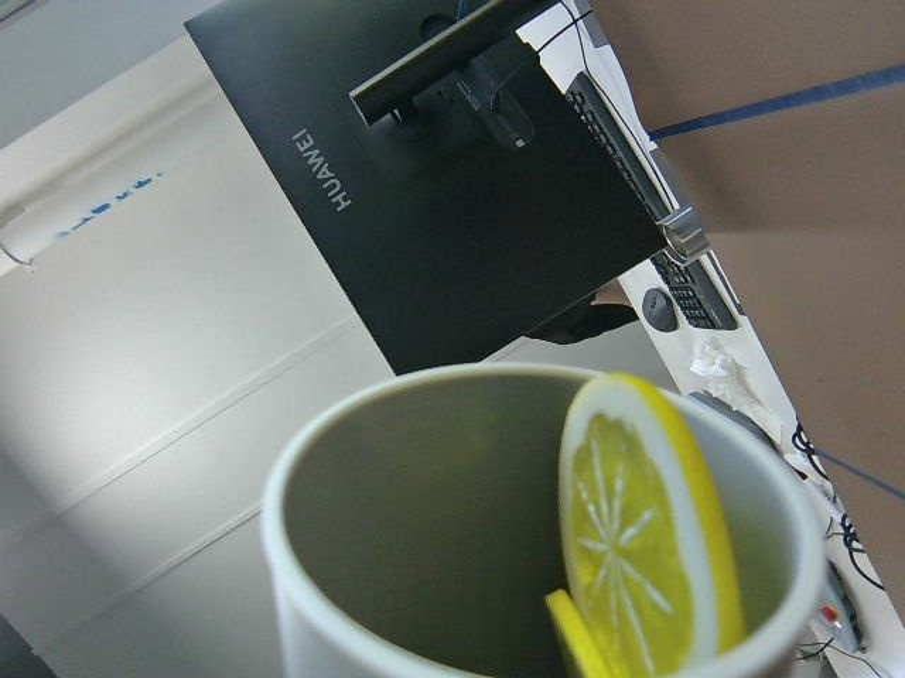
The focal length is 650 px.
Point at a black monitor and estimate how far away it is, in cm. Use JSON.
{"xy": [473, 212], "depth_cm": 69.0}
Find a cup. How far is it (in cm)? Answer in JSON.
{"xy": [413, 547], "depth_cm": 14.7}
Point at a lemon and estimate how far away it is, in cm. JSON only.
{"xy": [645, 533], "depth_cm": 11.8}
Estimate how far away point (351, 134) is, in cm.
71.6
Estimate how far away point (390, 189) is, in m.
0.70
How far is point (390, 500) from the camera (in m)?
0.14
